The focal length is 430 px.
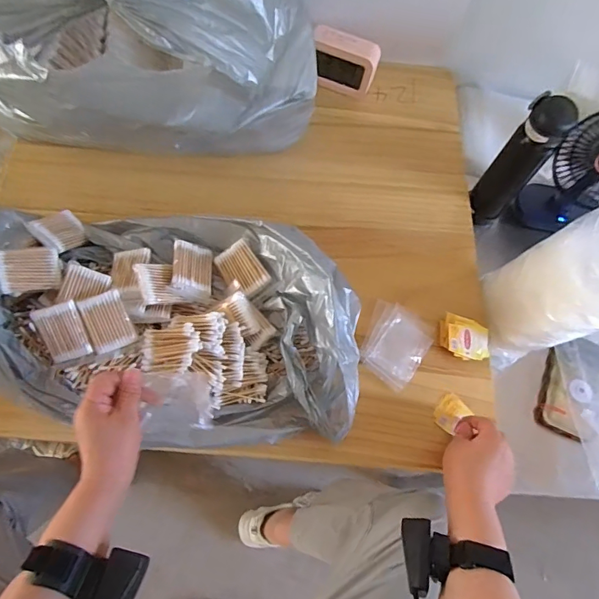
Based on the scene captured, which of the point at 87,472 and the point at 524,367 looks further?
the point at 524,367

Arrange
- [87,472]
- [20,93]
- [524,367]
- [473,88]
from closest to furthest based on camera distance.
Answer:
[87,472]
[20,93]
[524,367]
[473,88]

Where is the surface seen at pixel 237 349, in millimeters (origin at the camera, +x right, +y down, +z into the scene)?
(-83, 67, 551)

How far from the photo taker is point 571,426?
2.154 feet

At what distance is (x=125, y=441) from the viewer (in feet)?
1.32

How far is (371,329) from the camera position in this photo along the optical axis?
636mm

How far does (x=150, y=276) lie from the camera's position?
550 millimetres

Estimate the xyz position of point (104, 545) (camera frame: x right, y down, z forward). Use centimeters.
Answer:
(-18.2, 22.9, 36.3)

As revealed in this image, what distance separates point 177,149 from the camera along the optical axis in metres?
0.69

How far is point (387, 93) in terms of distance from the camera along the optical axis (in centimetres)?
87.7

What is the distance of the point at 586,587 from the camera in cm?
100.6

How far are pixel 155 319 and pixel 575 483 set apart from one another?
25.02 inches

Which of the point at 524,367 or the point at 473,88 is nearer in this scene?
the point at 524,367

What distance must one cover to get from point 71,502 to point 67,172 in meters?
0.59

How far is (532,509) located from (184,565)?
33.82 inches

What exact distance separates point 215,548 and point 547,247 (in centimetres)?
85.2

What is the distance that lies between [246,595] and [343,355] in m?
0.68

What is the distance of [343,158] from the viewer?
798mm

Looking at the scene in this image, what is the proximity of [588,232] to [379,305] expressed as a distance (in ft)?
0.84

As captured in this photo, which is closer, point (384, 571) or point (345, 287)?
point (384, 571)

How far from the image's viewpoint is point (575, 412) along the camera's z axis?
664mm

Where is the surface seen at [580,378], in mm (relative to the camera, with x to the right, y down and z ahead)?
(427, 126, 692)

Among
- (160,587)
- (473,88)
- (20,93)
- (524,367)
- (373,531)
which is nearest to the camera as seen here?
(20,93)
